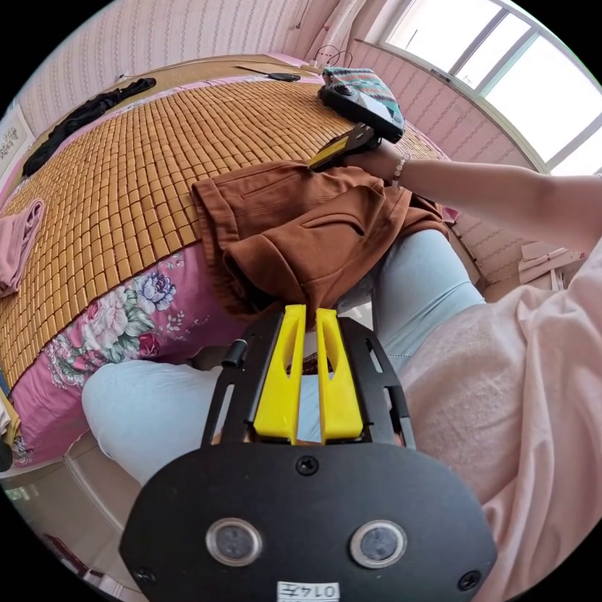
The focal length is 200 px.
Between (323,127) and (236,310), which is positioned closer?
(236,310)

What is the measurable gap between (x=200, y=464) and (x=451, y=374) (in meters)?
0.200

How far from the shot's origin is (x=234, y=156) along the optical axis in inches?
15.01

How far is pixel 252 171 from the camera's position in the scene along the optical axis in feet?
1.196

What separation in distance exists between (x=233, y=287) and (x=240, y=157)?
1.035ft

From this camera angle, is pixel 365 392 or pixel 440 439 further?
pixel 440 439

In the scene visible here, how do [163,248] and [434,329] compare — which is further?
[163,248]

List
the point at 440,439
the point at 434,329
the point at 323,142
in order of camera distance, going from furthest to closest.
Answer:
the point at 323,142, the point at 434,329, the point at 440,439

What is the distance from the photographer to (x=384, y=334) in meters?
0.292

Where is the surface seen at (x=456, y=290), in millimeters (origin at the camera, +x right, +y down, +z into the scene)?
(233, -17, 251)

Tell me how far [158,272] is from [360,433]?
336 mm

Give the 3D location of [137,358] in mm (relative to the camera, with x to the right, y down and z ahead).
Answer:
(-266, 90, 260)

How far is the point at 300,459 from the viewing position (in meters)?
0.047

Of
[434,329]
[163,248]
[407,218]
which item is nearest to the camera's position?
[434,329]

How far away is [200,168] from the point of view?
34.9 centimetres

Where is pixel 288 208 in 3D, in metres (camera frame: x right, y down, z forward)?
(-0.025, -0.169, 0.351)

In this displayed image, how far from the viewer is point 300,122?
0.499 metres

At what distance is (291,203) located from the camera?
355mm

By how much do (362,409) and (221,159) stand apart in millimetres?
507

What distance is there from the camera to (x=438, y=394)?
0.145 meters

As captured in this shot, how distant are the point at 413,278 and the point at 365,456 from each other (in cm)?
30.5

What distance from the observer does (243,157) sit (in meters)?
0.385

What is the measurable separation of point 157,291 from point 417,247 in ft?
1.442
